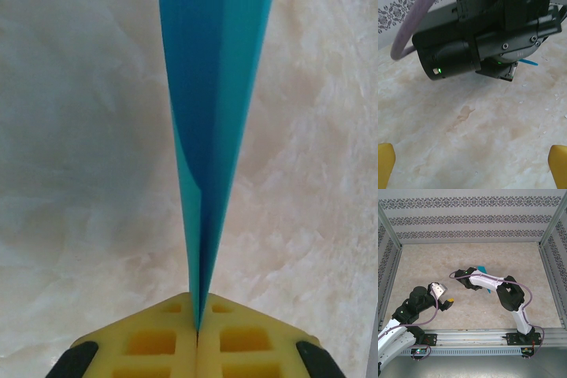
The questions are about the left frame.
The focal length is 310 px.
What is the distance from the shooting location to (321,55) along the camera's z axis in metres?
0.278

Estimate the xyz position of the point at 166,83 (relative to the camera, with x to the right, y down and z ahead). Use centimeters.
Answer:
(-1.2, -5.7, 16.9)

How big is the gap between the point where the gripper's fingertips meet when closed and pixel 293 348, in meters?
0.038

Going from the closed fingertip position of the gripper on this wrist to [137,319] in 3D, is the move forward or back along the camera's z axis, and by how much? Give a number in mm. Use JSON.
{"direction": "back", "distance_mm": 19}

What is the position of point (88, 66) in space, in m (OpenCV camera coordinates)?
(-0.045, -0.055, 0.140)

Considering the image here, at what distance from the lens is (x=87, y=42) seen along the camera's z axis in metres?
0.139

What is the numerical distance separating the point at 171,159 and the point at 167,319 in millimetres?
113

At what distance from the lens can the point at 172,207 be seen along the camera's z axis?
0.179 meters

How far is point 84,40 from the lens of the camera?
138 mm

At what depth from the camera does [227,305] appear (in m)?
0.080

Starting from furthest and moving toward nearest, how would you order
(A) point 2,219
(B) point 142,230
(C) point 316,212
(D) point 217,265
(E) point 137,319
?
(C) point 316,212 > (D) point 217,265 > (B) point 142,230 > (A) point 2,219 > (E) point 137,319

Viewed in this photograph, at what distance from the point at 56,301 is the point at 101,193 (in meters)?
0.053

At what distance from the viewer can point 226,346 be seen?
7.1cm

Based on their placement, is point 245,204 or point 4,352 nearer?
point 4,352

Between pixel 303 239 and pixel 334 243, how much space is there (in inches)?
2.76

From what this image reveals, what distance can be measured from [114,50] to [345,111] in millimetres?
264

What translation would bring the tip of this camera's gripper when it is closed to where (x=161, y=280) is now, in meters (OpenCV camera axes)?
(-0.017, 0.016, 0.085)

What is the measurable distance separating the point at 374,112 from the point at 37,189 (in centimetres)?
39.4

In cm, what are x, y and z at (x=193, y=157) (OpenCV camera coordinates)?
(0.1, -0.7, 6.9)

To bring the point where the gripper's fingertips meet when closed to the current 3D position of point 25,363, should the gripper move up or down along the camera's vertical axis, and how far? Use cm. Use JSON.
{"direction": "down", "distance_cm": 3.9}

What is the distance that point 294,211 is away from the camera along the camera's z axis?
269 mm

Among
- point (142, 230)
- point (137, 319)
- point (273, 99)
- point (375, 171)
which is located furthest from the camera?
point (375, 171)

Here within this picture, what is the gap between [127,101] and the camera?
15.5 cm

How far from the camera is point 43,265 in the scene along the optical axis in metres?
0.134

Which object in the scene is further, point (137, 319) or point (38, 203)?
point (38, 203)

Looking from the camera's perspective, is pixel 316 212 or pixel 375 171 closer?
pixel 316 212

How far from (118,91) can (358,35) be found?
0.301 meters
